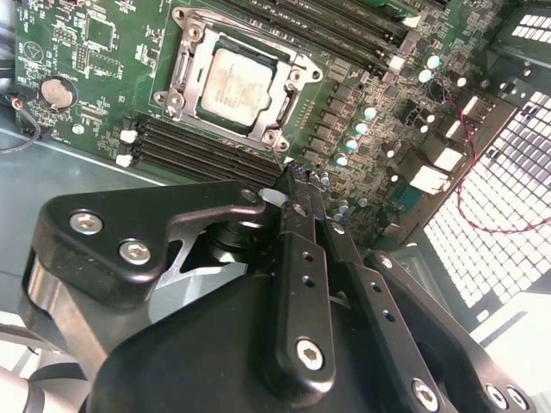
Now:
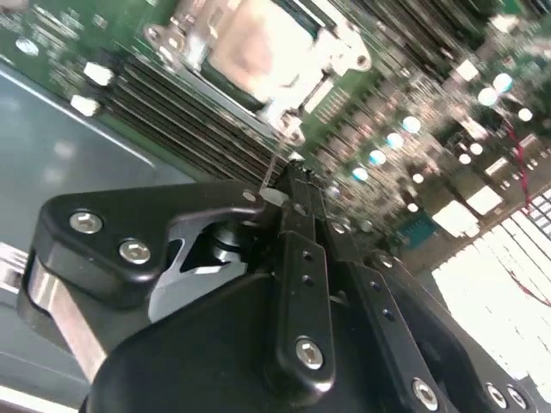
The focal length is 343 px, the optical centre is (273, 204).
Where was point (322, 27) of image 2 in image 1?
[278, 60]
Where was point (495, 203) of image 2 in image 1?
[457, 159]
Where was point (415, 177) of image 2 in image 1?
[388, 153]
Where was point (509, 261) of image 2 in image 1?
[474, 204]
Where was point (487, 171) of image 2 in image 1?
[447, 134]
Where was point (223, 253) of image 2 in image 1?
moved
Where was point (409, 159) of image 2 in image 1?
[380, 140]
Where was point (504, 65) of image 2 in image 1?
[433, 47]
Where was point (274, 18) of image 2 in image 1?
[240, 64]
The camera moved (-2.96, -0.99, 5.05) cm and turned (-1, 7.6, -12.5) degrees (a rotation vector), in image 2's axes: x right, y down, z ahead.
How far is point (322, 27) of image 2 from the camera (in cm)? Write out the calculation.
In image 1: (278, 60)
Lens distortion: small
Corrected for the turn = (278, 60) rotated by (1, -7.6, 12.5) degrees = (265, 52)
Disparity in x = 265 - 322 = -57 px
Pixels from centre = 265 - 273 = -8 px
Depth = (focal length × move right - pixels from centre × move ahead) / disparity = (343 × (-2.96) - (-8) × 5.05) / (-57) = (-1015.28 - (-40.4)) / (-57) = -974.88 / (-57) = 17.1 cm
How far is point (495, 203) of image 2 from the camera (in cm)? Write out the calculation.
In image 1: (457, 159)
Lens distortion: small
Corrected for the turn = (457, 159) rotated by (1, -7.6, 12.5) degrees = (408, 190)
Disparity in x = 408 - 495 = -87 px
Pixels from centre = 408 - 273 = 135 px
Depth = (focal length × move right - pixels from centre × move ahead) / disparity = (343 × (-2.96) - 135 × 5.05) / (-87) = (-1015.28 - 681.75) / (-87) = -1697.03 / (-87) = 19.5 cm
